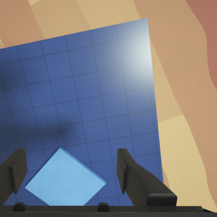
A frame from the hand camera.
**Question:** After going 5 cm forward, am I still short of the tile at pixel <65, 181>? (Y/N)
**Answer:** Y

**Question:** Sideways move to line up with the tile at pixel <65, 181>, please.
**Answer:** left 2.0 cm

